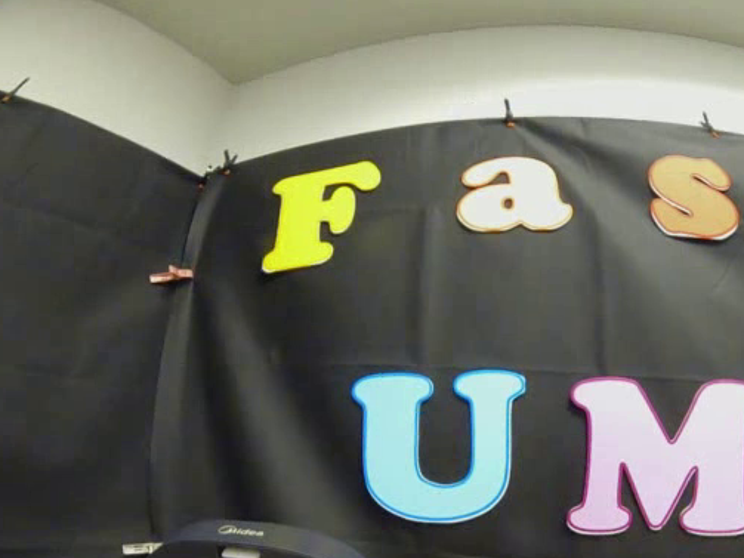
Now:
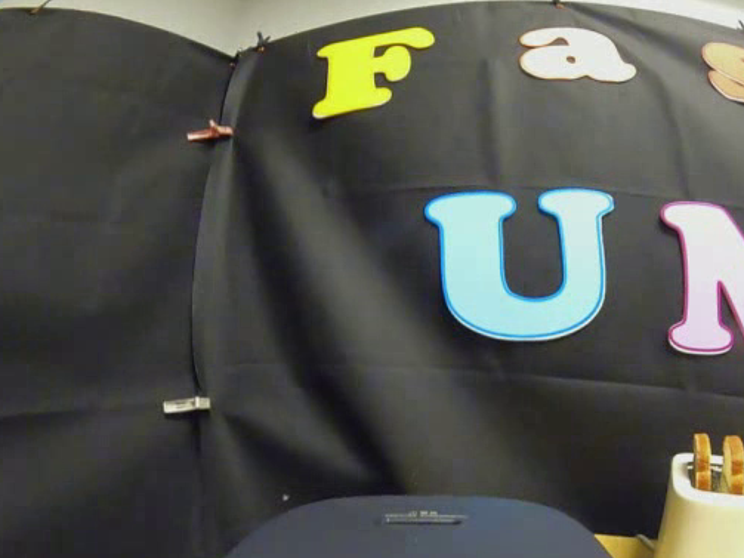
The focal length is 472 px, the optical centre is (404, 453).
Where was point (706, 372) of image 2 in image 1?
[602, 548]
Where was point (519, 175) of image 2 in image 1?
[439, 353]
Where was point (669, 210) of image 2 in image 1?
[579, 389]
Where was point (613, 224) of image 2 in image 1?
[522, 407]
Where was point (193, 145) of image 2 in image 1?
[155, 289]
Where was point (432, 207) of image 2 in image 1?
[358, 387]
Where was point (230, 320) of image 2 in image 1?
[183, 473]
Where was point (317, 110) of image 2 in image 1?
[265, 263]
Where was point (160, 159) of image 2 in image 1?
[124, 304]
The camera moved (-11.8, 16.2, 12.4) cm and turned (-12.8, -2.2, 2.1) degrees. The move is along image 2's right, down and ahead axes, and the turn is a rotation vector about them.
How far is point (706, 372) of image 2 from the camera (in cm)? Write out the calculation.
Same point in image 1: (602, 548)
Lens distortion: too large to triangulate
Estimated depth ~ 67.0 cm
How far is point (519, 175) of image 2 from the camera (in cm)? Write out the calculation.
Same point in image 1: (439, 353)
Lens distortion: too large to triangulate
Estimated depth ~ 69.7 cm
